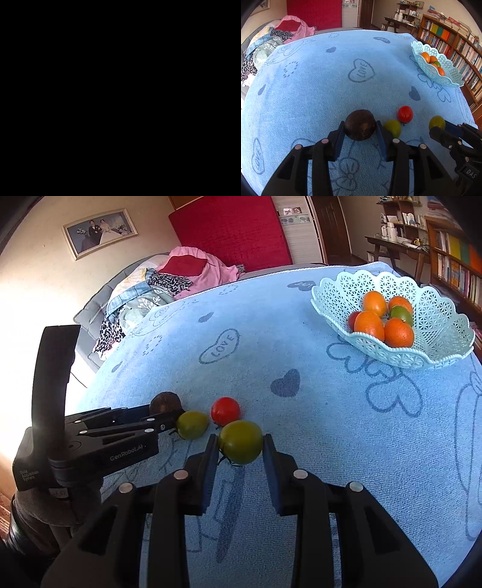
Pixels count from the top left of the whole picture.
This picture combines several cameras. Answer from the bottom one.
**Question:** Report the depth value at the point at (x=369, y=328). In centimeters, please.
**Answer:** 15 cm

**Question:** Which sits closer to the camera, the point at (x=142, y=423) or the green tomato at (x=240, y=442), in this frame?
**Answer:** the green tomato at (x=240, y=442)

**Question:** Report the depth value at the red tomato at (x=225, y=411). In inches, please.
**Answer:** 7 in

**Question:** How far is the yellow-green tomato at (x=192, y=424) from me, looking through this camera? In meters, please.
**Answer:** 0.17 m

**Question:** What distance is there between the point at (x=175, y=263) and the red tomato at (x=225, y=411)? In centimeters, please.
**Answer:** 200 cm

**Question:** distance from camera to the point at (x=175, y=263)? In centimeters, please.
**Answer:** 148 cm

